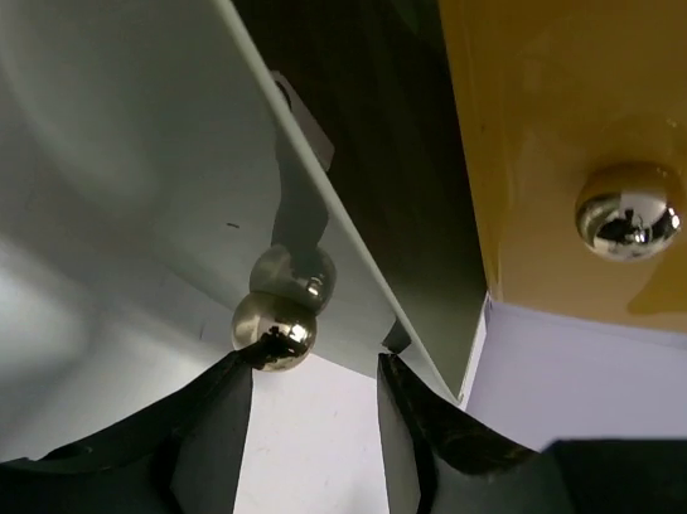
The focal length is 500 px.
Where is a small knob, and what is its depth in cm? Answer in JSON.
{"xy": [630, 207], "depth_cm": 10.8}
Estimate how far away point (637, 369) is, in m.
0.89
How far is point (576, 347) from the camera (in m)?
0.94
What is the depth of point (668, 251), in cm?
14.1
